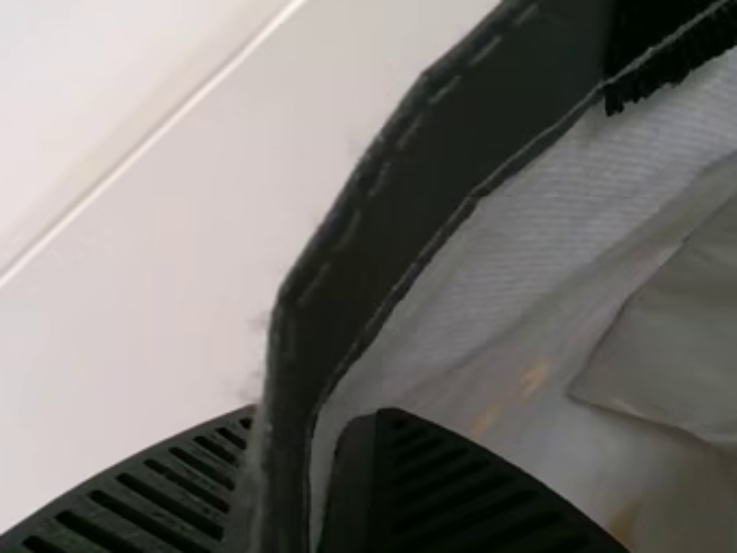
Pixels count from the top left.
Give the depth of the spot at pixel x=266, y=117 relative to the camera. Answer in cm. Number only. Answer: 32.1
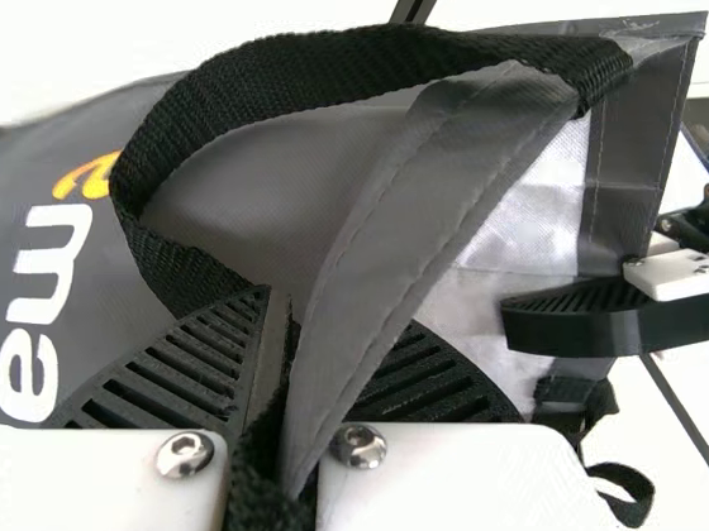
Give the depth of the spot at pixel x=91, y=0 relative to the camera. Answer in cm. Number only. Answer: 28.4
